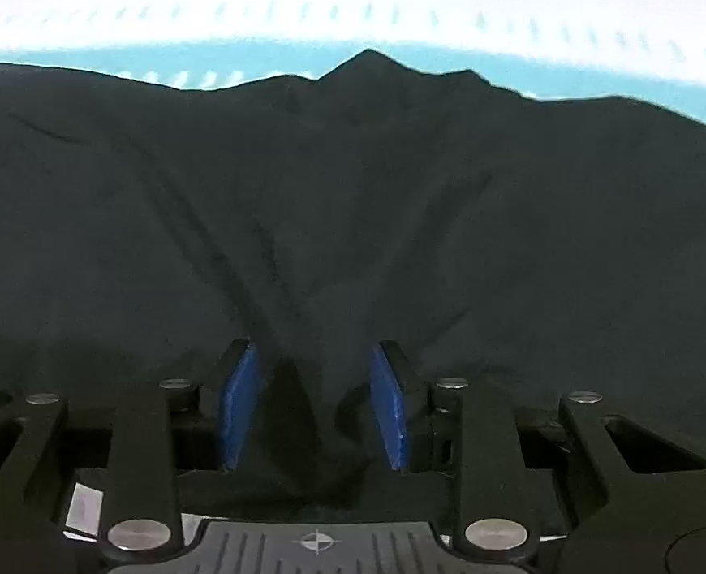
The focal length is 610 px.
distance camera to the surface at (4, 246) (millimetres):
220
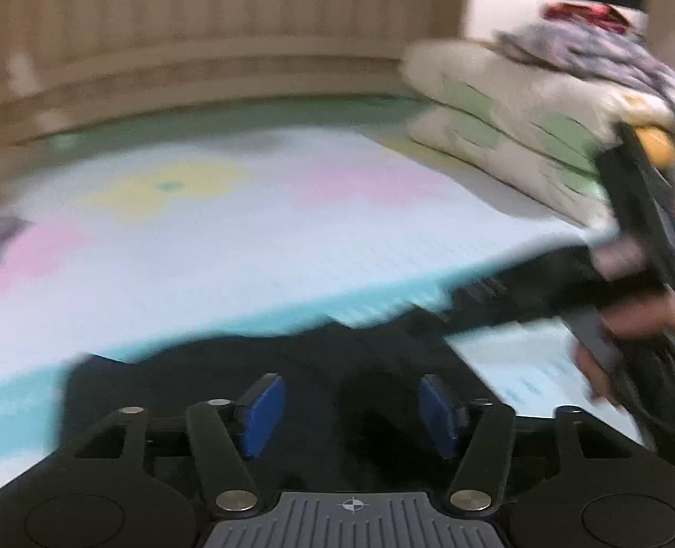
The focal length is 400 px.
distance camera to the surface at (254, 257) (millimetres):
504
